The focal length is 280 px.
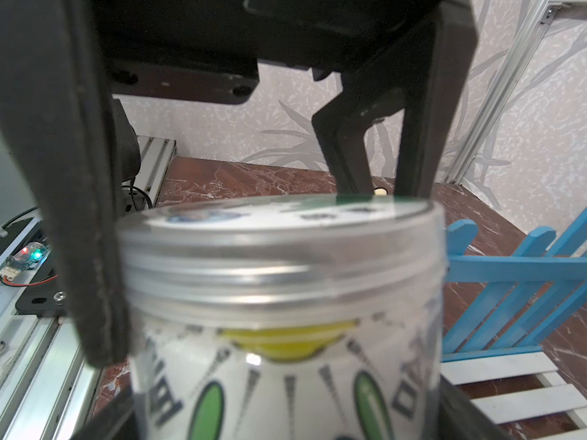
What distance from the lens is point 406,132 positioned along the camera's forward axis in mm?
90

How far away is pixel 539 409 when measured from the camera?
0.259 metres

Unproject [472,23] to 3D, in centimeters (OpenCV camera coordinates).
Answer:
(5.4, -5.5, 8.4)

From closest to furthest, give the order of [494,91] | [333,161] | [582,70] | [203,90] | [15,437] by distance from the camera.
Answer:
1. [203,90]
2. [333,161]
3. [15,437]
4. [582,70]
5. [494,91]

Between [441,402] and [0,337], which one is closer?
[441,402]

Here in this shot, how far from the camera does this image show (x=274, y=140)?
636 mm

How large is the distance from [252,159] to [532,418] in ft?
1.920

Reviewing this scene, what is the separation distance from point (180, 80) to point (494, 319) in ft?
1.032

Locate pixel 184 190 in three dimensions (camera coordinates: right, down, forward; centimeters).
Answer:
(-18.0, -4.5, 45.1)

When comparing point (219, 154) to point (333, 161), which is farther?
point (219, 154)

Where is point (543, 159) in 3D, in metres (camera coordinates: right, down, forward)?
(0.518, -0.117, 0.586)

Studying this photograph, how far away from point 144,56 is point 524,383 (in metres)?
0.403

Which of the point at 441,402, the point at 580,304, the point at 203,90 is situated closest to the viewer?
the point at 441,402

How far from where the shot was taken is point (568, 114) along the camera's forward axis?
548 millimetres

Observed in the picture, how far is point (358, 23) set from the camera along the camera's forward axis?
0.266 feet

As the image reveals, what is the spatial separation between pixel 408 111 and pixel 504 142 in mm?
746

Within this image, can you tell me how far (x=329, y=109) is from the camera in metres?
0.122

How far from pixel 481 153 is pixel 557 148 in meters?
0.161

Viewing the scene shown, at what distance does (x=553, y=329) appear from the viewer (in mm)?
298

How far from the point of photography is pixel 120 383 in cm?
22.1

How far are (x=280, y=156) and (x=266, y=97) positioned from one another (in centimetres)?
12.9

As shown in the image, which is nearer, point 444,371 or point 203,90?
point 203,90

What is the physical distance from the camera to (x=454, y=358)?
0.921 feet
